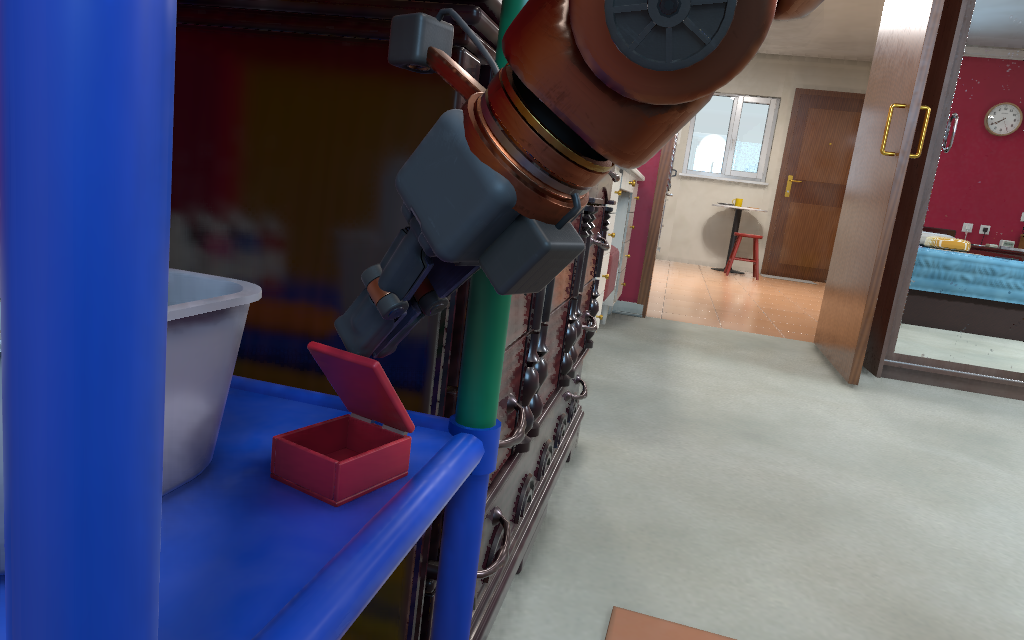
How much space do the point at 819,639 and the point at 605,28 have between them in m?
1.089

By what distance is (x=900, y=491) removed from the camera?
169.6 cm

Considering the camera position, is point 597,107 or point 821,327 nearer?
point 597,107

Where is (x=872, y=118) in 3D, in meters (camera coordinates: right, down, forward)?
(1.649, -0.922, 3.152)

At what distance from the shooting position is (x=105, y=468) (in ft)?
0.445

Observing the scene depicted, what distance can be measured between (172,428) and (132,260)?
0.727 ft

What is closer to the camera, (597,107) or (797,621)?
(597,107)

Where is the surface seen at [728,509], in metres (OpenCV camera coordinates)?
(0.461, 0.404, 1.468)

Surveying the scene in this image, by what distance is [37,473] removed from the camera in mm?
132

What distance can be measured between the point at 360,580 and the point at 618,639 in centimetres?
79.9

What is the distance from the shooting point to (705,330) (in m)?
3.670

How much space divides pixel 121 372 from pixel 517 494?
0.914m

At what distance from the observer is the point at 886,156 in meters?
2.777

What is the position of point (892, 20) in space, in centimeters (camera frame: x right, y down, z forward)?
(170.6, -134.3, 309.0)

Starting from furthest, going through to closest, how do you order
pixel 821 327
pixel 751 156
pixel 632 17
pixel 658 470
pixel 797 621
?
pixel 751 156 → pixel 821 327 → pixel 658 470 → pixel 797 621 → pixel 632 17

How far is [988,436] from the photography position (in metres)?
2.291

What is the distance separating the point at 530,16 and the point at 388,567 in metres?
0.240

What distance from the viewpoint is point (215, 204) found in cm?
56.7

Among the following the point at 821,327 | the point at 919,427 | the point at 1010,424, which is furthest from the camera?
the point at 821,327

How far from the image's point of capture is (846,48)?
7.022m

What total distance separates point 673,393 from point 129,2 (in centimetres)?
231.9

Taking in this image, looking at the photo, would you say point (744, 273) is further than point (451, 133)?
Yes

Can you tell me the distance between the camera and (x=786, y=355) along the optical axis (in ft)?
10.686
